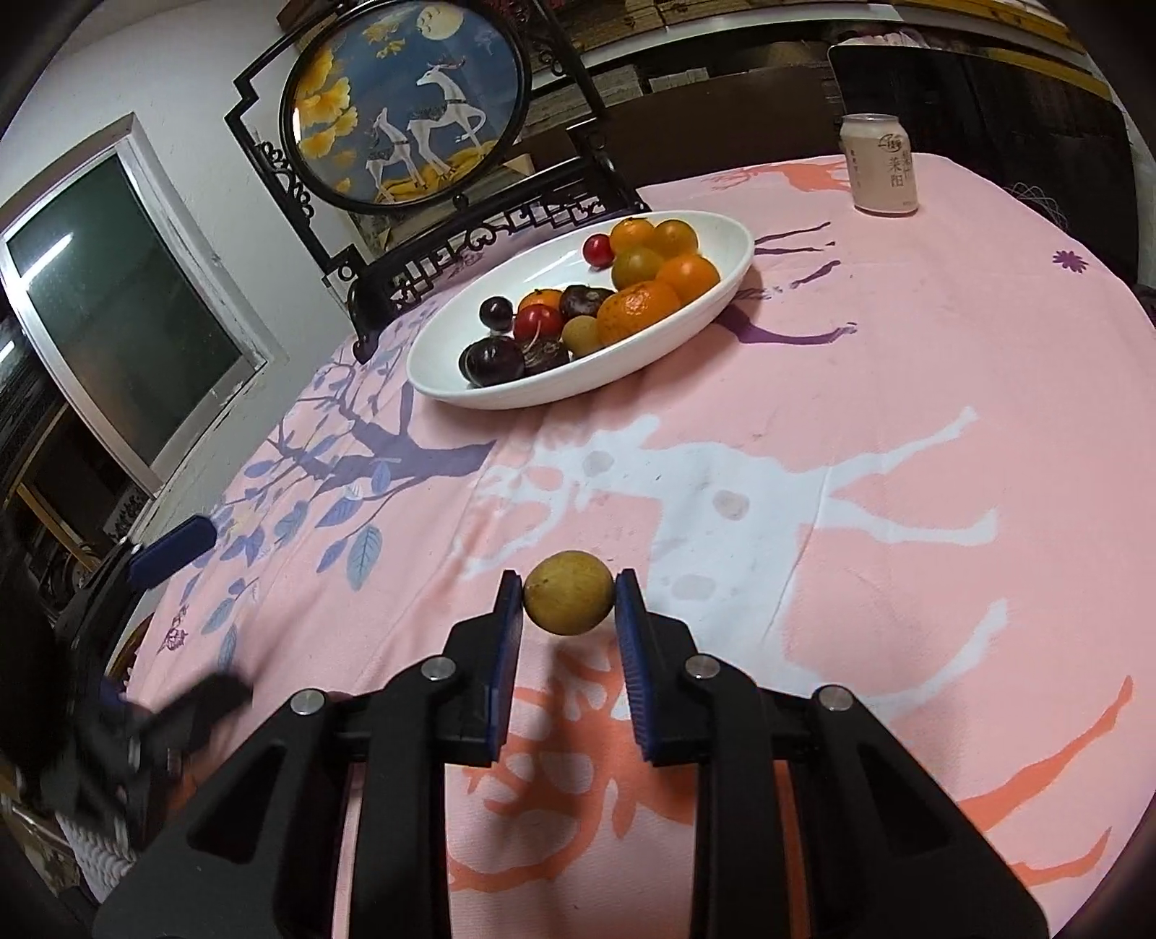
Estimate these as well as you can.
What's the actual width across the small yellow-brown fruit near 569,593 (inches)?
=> 1.0 in
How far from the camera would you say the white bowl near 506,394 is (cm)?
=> 21.5 cm
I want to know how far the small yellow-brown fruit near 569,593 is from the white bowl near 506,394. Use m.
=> 0.125 m
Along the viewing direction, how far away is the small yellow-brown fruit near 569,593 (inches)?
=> 4.6 in
